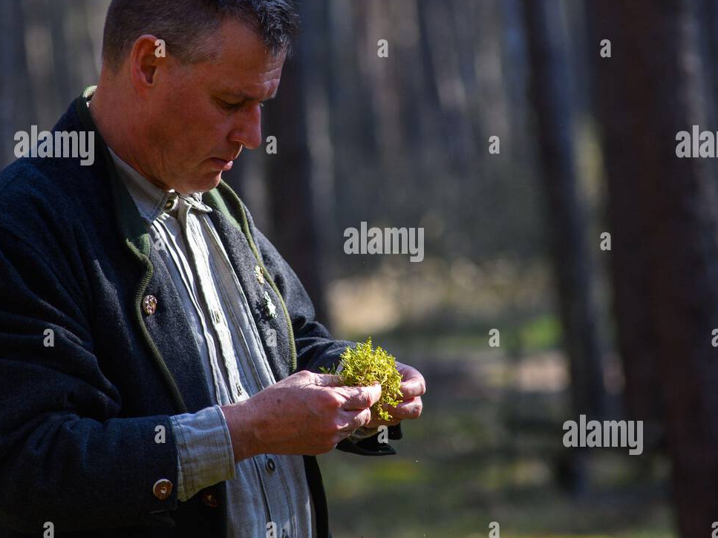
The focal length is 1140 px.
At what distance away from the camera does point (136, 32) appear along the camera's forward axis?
112 inches

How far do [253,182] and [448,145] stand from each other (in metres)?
14.6

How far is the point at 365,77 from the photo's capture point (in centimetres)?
3192

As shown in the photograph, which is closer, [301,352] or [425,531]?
[301,352]

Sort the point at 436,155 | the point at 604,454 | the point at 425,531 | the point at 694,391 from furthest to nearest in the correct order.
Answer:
the point at 436,155, the point at 604,454, the point at 425,531, the point at 694,391

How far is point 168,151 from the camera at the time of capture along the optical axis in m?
2.95

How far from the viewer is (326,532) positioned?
127 inches

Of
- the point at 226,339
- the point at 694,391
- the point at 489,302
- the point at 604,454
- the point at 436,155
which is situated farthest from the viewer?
the point at 436,155

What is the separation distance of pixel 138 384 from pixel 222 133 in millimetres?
676

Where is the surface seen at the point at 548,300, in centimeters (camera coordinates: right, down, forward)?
(328, 54, 1965)

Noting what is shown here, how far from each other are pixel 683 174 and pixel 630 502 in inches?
162

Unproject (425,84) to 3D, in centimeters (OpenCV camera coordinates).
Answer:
(195, -544, 3350)

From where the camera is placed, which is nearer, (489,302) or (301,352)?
(301,352)

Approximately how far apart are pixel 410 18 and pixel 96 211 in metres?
35.7

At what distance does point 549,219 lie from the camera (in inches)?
465

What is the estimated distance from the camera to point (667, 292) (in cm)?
712

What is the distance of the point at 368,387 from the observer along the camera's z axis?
114 inches

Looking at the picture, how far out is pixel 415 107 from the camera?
110 feet

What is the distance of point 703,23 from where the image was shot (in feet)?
53.5

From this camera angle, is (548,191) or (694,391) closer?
(694,391)

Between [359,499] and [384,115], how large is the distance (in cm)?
2274

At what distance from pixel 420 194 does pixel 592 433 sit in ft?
38.6

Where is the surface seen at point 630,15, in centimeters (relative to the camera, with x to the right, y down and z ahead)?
(174, -162, 728)
